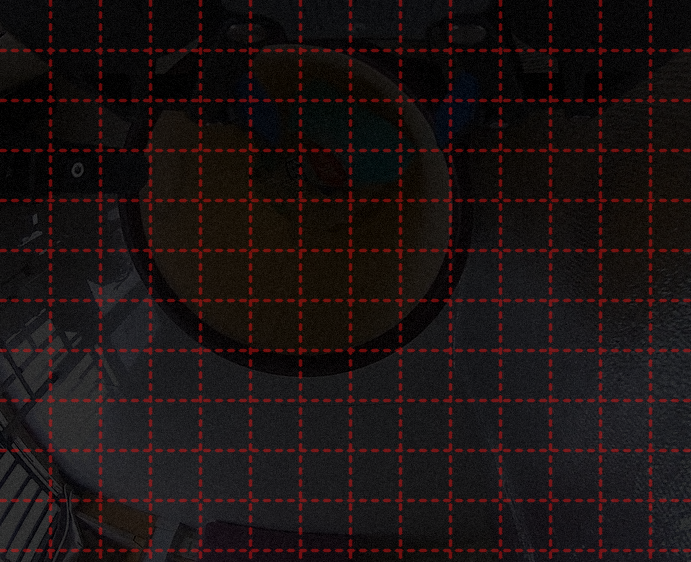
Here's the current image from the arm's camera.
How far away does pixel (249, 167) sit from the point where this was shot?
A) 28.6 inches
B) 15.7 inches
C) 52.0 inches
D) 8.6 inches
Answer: B) 15.7 inches
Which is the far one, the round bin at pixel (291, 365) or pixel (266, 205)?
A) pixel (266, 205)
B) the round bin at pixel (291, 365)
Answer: A) pixel (266, 205)
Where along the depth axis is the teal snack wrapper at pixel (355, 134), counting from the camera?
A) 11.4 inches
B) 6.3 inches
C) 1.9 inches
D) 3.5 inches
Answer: A) 11.4 inches
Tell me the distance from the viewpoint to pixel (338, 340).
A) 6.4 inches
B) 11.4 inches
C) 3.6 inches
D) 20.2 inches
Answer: B) 11.4 inches
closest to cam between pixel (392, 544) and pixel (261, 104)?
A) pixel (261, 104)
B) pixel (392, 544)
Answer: A) pixel (261, 104)
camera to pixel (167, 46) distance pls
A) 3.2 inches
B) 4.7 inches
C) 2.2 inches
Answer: C) 2.2 inches
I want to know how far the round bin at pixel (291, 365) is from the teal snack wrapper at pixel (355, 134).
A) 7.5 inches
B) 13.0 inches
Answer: A) 7.5 inches
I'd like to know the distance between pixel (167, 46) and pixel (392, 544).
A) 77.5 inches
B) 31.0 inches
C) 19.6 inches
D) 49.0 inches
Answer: A) 77.5 inches
